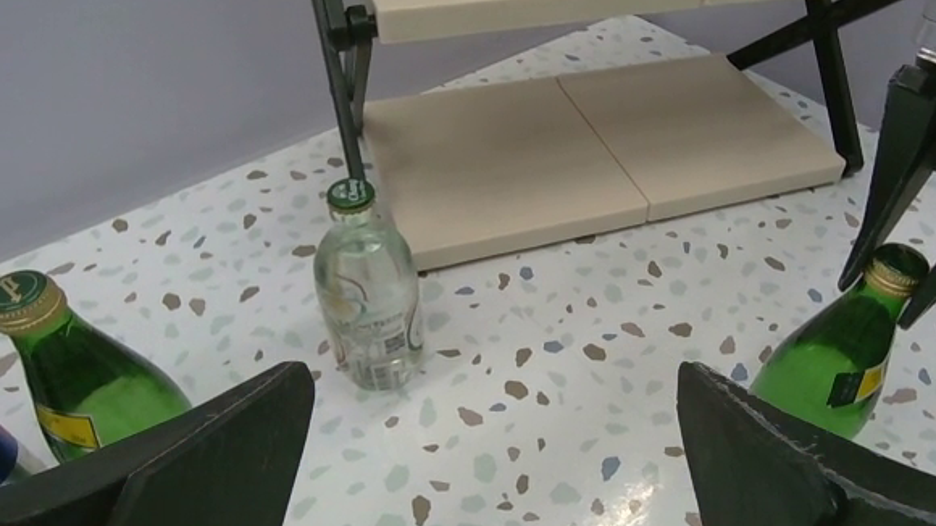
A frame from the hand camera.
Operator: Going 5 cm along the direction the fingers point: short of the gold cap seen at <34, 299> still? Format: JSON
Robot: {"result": true}
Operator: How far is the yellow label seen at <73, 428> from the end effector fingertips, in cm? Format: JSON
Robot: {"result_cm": 27.7}
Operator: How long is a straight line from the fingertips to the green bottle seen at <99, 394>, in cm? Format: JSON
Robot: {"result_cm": 26.6}
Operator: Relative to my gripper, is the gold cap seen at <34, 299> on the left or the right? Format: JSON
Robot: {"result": "left"}
